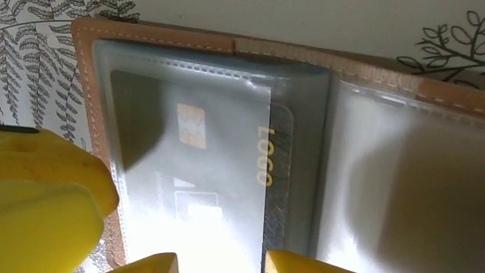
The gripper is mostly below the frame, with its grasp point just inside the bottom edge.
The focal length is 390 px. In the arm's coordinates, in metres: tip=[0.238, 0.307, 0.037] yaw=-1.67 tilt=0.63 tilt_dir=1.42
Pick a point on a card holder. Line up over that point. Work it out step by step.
Card holder: pixel (424, 174)
Spot straight below the gripper: (248, 243)
Error right in the image ≈ 0.035 m
Error up in the image ≈ 0.028 m
Image right, in the arm's axes = (cos(yaw), sin(yaw)) = (cos(-1.67), sin(-1.67)) = (-0.099, -0.995)
Image up, in the arm's axes = (-sin(yaw), cos(yaw)) = (0.995, -0.099)
Move = error right × image right + error up × image up = 0.035 × (-0.099, -0.995) + 0.028 × (0.995, -0.099) = (0.024, -0.038) m
Goal = tip + move = (0.238, 0.307) + (0.024, -0.038) = (0.262, 0.269) m
Length of the move = √(0.024² + (-0.038)²) = 0.045 m
Lined up already (within 0.02 m)? 0.045 ≥ 0.02, so no
